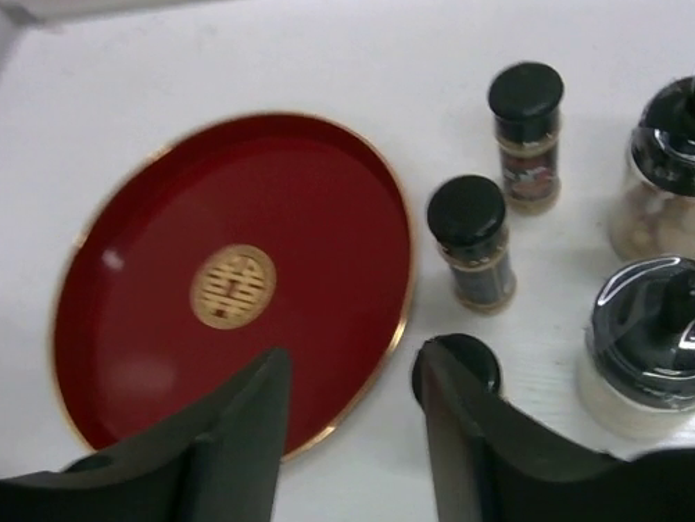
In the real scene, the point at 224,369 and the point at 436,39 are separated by 330 mm, point to point.
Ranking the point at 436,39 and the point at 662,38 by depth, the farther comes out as the point at 436,39.
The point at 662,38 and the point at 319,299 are 324 mm apart.
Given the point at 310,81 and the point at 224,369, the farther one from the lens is the point at 310,81.
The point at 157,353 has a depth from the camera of 424 mm.
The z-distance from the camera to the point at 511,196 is 369 mm.
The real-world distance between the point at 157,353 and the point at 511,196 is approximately 288 mm.
